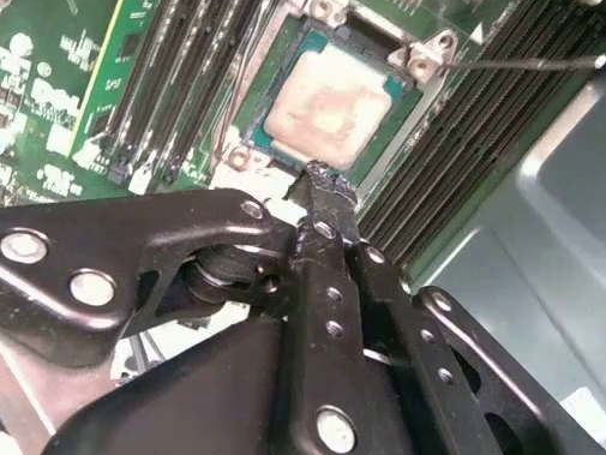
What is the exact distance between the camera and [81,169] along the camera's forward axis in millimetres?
215

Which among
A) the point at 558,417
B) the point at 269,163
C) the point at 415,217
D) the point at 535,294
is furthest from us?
the point at 415,217

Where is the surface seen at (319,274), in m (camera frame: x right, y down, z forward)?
(0.003, 0.009, 0.097)

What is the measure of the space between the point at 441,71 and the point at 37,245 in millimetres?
172

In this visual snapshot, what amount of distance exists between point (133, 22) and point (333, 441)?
0.515ft

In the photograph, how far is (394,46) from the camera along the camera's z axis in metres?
0.190

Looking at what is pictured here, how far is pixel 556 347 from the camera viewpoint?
0.167m

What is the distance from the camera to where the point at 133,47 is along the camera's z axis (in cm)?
17.6

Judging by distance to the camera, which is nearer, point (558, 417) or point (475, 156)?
point (558, 417)

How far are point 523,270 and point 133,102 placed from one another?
174mm

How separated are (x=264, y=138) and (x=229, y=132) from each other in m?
0.016

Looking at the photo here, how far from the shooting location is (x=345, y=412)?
0.066 m

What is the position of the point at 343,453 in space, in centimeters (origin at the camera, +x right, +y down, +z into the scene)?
(0.5, 2.8, 6.0)

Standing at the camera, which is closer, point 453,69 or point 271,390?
point 271,390

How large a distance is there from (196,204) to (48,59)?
13.2 centimetres

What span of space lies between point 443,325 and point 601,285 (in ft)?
0.281

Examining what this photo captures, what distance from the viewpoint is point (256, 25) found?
0.184 meters

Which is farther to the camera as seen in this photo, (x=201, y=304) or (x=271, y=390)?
(x=201, y=304)

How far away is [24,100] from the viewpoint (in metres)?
0.197

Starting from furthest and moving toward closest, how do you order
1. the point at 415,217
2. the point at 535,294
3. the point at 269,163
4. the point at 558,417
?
1. the point at 415,217
2. the point at 269,163
3. the point at 535,294
4. the point at 558,417

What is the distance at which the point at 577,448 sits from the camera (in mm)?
89

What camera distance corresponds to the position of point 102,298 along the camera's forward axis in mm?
68

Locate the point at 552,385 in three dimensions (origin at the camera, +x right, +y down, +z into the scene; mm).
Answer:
(84, 53, 162)
